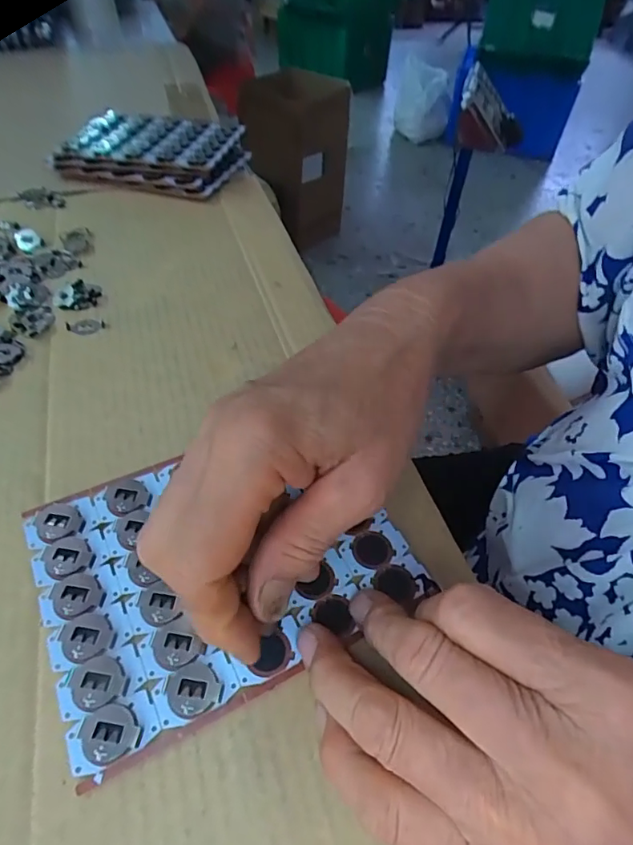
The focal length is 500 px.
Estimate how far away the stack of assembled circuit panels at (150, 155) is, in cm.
46.3
